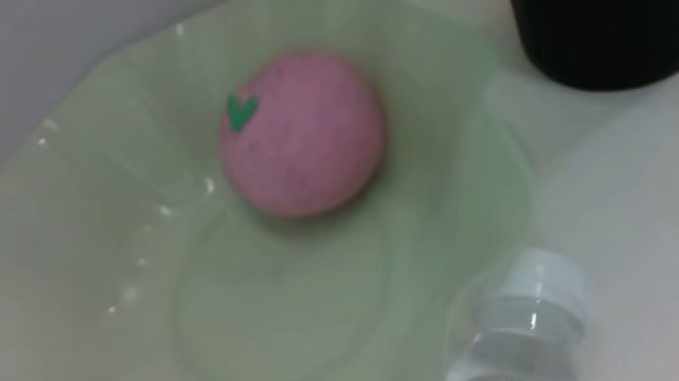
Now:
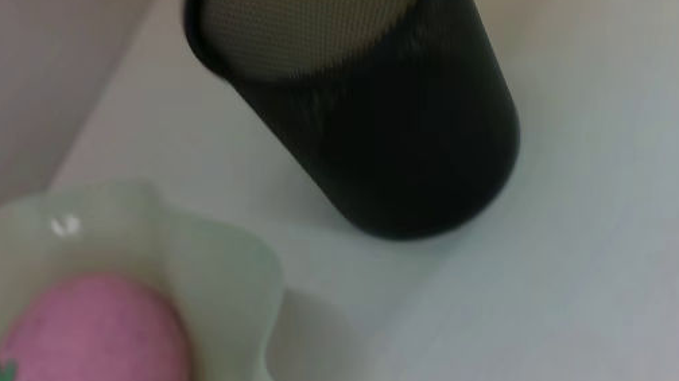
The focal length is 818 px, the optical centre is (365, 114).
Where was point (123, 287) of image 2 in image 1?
[346, 65]
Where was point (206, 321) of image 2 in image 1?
[406, 111]
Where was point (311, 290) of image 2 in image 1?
[491, 118]
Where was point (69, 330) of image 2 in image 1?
[304, 80]
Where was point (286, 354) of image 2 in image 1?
[460, 162]
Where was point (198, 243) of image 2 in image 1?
[420, 38]
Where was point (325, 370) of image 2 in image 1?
[493, 180]
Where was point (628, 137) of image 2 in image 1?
out of view
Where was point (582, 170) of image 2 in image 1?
out of view
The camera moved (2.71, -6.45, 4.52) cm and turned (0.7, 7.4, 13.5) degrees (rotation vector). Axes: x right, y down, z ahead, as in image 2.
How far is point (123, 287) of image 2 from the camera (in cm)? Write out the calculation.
In image 1: (346, 65)
Lens distortion: small
Corrected for the turn = (346, 65) rotated by (-0.7, -7.4, -13.5) degrees = (230, 93)
Disparity in y = 93 - 287 = -194 px
Pixels from centre = 93 - 114 = -21 px
Depth = (focal length * move down - pixels from centre * move ahead) / disparity = (818 * (-6.45) - (-21) * 4.52) / (-194) = (-5276.1 - (-94.92)) / (-194) = -5181.18 / (-194) = 26.7 cm
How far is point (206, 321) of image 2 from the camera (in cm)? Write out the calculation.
In image 1: (406, 111)
Lens distortion: small
Corrected for the turn = (406, 111) rotated by (-0.7, -7.4, -13.5) degrees = (300, 124)
Disparity in y = 124 - 321 = -197 px
Pixels from centre = 124 - 114 = 10 px
Depth = (focal length * move down - pixels from centre * move ahead) / disparity = (818 * (-6.45) - 10 * 4.52) / (-197) = (-5276.1 - 45.2) / (-197) = -5321.3 / (-197) = 27.0 cm
